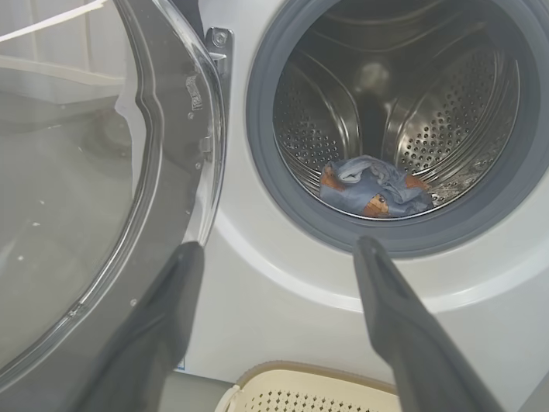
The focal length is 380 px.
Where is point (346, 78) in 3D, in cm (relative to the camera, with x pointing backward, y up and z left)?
(-67.3, 23.4, -13.2)

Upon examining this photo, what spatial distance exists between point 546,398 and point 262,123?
0.696m

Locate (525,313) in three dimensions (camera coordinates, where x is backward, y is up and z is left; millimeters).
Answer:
(-452, -133, -307)

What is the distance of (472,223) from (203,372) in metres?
0.445

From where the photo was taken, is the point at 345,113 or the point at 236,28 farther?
the point at 345,113

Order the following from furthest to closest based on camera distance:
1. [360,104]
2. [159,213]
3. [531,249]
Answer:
[360,104], [531,249], [159,213]

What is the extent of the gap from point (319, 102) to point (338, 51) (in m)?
0.095

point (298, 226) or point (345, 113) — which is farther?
point (345, 113)

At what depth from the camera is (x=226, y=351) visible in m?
0.566

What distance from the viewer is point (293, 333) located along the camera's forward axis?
20.72 inches

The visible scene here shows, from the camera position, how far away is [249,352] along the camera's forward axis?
56.0cm

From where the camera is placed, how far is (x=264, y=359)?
56.1 cm

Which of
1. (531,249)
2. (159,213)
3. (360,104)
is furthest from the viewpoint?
(360,104)

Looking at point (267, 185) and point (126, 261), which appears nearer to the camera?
point (126, 261)

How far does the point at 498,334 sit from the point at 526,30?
14.32 inches

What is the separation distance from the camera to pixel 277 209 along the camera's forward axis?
456mm

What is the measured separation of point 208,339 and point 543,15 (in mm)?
555

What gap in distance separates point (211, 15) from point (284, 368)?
1.401 ft

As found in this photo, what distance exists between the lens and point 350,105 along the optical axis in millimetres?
691

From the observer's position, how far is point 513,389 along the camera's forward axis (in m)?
0.514

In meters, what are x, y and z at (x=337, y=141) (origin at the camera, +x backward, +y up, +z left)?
(-0.711, 0.123, -0.122)

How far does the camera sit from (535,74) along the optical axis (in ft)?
1.116

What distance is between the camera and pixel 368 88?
0.690 m
